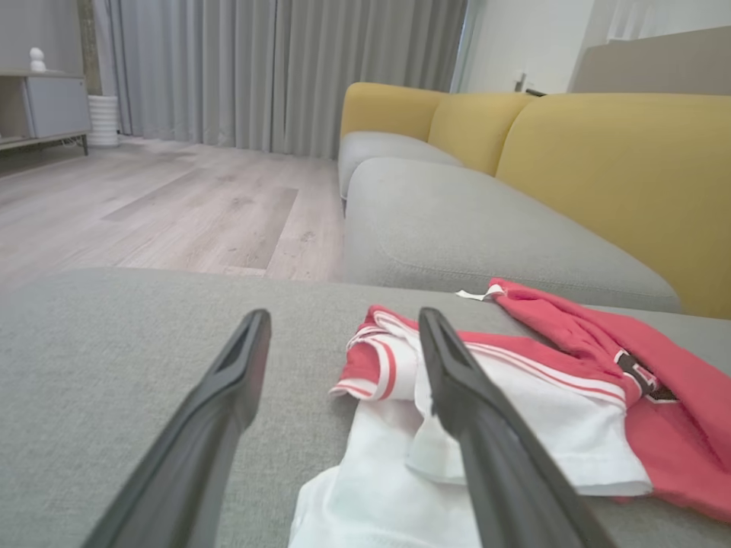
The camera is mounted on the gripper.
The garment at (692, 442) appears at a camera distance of 0.23 metres.
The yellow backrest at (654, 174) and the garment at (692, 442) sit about 0.80 metres from each other.
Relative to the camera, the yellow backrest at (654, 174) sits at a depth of 0.83 metres.
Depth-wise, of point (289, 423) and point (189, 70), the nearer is point (289, 423).
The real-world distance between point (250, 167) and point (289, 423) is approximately 2.73 metres.
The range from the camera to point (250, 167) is 2.68 metres.
